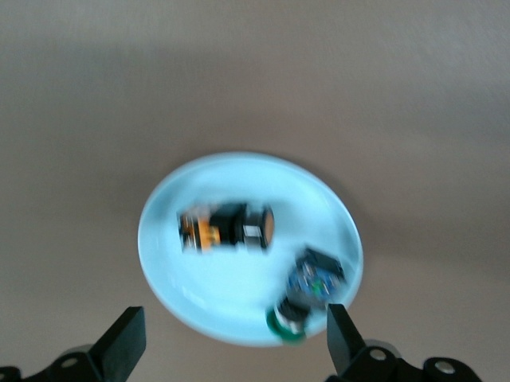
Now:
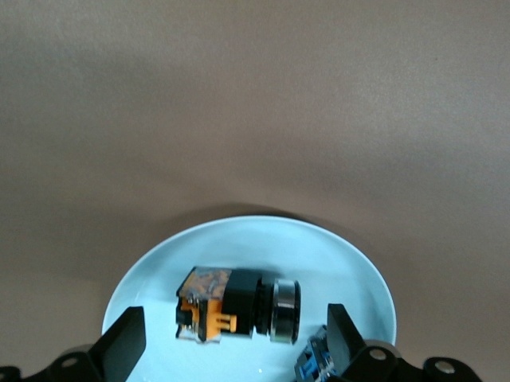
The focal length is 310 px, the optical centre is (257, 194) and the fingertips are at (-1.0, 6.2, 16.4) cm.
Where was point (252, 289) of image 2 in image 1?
[232, 213]
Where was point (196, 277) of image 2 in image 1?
[194, 206]
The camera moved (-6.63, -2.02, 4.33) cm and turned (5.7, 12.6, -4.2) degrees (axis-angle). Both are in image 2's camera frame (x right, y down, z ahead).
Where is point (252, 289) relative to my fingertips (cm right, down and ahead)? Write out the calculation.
Same point in image 1: (232, 213)
Lens distortion: small
Without the rotation = (232, 213) rotated by (-5.7, -12.6, 4.2) degrees = (158, 241)
Disparity in x = 158 - 252 = -94 px
Pixels from centre = 158 - 257 = -99 px
Depth = (focal length * move right - pixels from centre * move ahead) / disparity = (310 * (-6.63) - (-99) * 4.33) / (-94) = (-2055.3 - (-428.67)) / (-94) = -1626.63 / (-94) = 17.3 cm
Right of the camera = (x - centre x) * depth / focal length = (252 - 257) * 17.3 / 310 = -0.3 cm
Down from the camera = (y - centre y) * depth / focal length = (289 - 194) * 17.3 / 310 = 5.3 cm
Offset = (right, down, depth) - fingertips = (-0.3, 5.3, 17.3) - (-1.0, 6.2, 16.4) = (0.7, -0.9, 0.9) cm
Would the fingertips close on that exact spot? maybe
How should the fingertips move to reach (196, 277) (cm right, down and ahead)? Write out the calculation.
Same point in image 1: (194, 206)
Lens distortion: small
Without the rotation = (194, 206) rotated by (-5.7, -12.6, 4.2) degrees = (116, 232)
Disparity in x = 116 - 196 = -80 px
Pixels from centre = 116 - 257 = -141 px
Depth = (focal length * move right - pixels from centre * move ahead) / disparity = (310 * (-6.63) - (-141) * 4.33) / (-80) = (-2055.3 - (-610.53)) / (-80) = -1444.77 / (-80) = 18.1 cm
Right of the camera = (x - centre x) * depth / focal length = (196 - 257) * 18.1 / 310 = -3.6 cm
Down from the camera = (y - centre y) * depth / focal length = (277 - 194) * 18.1 / 310 = 4.8 cm
Offset = (right, down, depth) - fingertips = (-3.6, 4.8, 18.1) - (-1.0, 6.2, 16.4) = (-2.6, -1.4, 1.7) cm
Would the fingertips close on that exact spot? no
